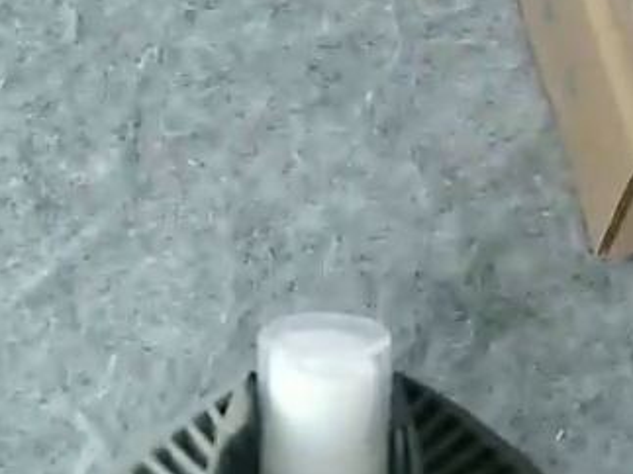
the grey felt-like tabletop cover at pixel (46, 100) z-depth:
11.8 in
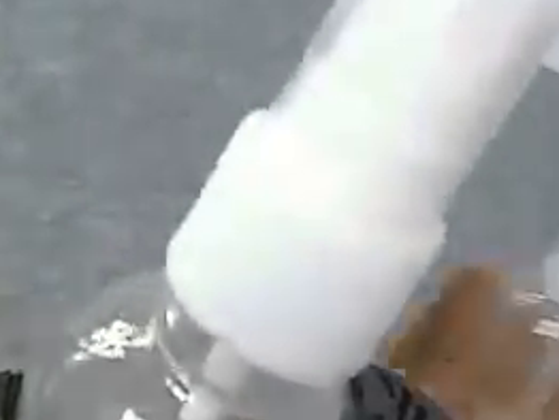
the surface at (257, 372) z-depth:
4.5 in
